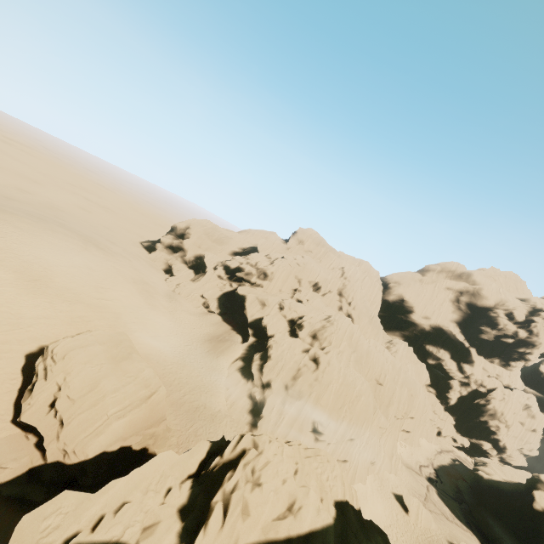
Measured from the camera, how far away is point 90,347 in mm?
20141

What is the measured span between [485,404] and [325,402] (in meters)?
49.7

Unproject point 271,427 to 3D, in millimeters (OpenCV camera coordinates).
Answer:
(-44, 15951, 27969)

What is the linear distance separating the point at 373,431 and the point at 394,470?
11.1m

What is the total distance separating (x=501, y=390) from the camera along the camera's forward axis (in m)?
58.9

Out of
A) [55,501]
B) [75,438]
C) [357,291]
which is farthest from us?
[357,291]

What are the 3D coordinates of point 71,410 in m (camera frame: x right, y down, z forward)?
(-12.63, 8.77, 17.16)

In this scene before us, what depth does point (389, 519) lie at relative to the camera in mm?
31703

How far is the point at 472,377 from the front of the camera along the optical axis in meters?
61.1

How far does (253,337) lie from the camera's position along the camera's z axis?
43906mm

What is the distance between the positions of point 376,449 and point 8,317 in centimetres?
4522

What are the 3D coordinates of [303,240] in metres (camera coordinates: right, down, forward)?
(8.18, -8.40, 71.69)

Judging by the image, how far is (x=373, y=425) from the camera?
112ft

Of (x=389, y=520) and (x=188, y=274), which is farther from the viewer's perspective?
(x=188, y=274)

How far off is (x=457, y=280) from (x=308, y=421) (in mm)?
69310

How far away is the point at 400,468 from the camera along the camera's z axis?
41.5 meters

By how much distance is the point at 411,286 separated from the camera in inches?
2948

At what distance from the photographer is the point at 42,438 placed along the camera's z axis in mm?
16609

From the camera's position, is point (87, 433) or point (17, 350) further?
point (17, 350)

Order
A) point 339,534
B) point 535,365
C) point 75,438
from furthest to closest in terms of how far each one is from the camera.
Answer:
1. point 535,365
2. point 75,438
3. point 339,534

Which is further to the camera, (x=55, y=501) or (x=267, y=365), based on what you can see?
(x=267, y=365)

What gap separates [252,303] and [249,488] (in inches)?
1568

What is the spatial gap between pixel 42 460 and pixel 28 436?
1.82 meters
